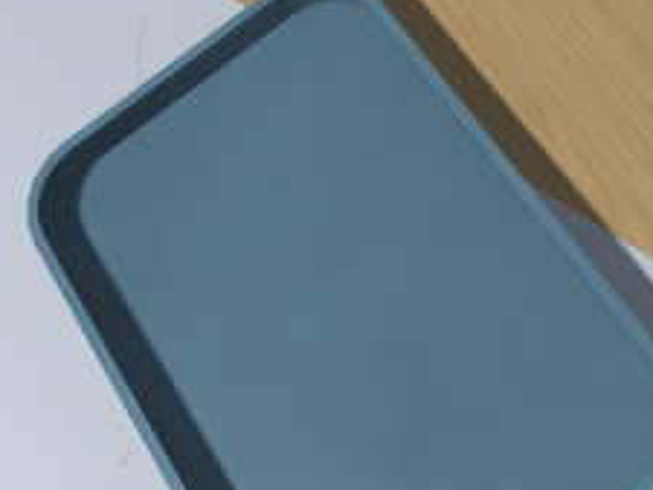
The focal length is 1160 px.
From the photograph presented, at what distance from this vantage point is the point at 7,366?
342 mm

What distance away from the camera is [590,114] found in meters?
0.309

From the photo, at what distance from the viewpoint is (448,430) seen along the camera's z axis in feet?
0.964

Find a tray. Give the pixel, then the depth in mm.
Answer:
[352, 340], 308 mm

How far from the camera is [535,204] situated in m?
0.290

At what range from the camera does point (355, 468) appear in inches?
11.75
